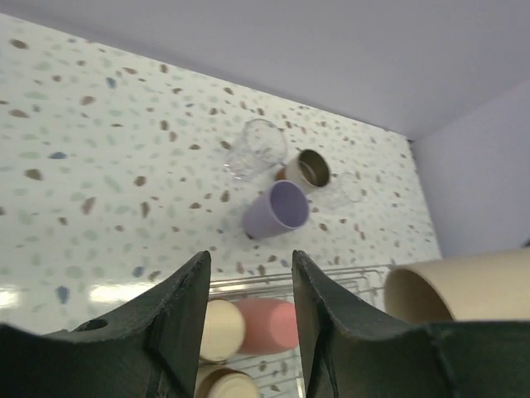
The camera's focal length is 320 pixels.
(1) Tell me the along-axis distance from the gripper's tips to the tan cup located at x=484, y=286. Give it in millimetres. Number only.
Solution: 14
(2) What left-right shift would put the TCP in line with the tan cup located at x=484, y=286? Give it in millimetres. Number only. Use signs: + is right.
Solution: 146
